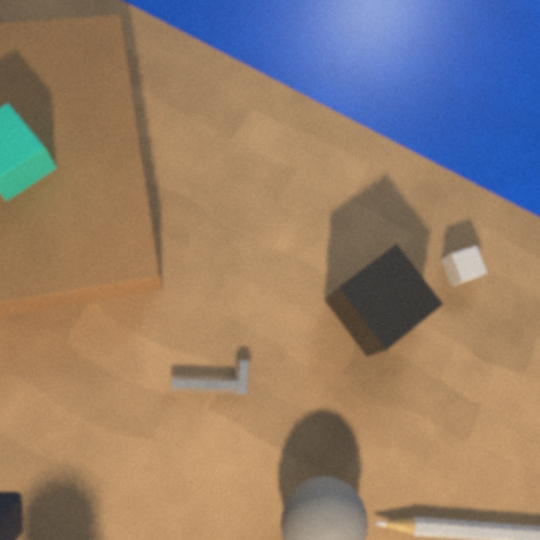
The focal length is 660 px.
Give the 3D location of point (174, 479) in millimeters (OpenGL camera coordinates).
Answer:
(-52, -115, -378)

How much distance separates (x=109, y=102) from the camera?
37.8cm

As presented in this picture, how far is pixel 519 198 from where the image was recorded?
17.28 inches

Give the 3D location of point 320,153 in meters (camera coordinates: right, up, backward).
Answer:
(0.033, 0.077, -0.428)

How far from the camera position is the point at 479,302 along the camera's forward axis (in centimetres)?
41.9

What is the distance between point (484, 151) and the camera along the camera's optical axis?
44.3cm

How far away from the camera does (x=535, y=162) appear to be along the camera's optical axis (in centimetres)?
44.6

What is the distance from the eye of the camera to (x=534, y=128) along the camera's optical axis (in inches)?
17.78

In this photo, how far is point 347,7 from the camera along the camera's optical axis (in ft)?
1.492

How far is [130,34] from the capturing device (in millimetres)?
430
